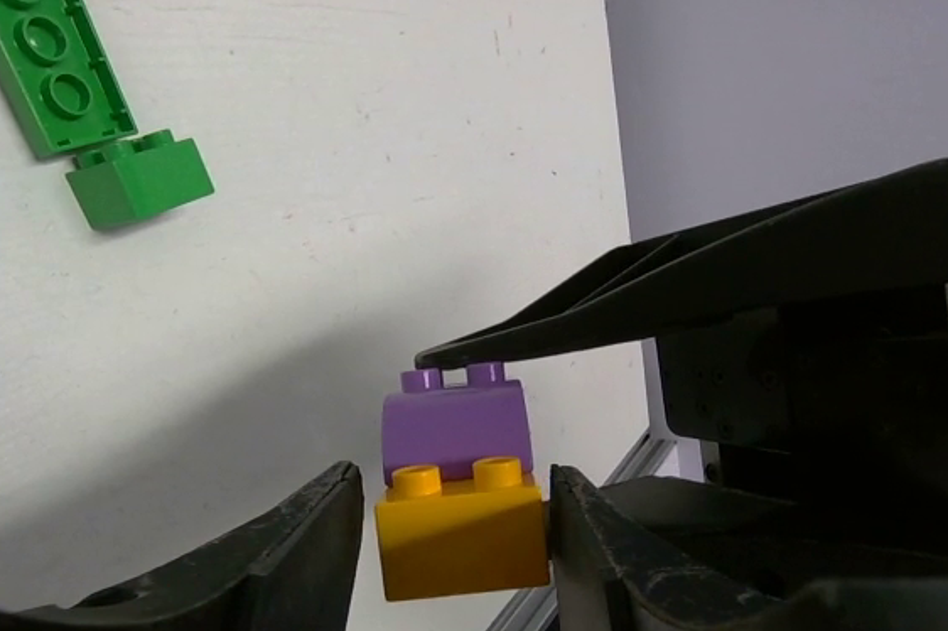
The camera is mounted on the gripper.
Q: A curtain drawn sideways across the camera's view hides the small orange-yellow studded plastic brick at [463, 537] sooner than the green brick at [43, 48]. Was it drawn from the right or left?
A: right
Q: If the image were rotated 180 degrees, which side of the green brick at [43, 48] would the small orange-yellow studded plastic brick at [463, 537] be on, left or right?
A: left
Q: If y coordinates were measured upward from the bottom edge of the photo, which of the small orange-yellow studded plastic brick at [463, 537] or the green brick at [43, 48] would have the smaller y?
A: the small orange-yellow studded plastic brick
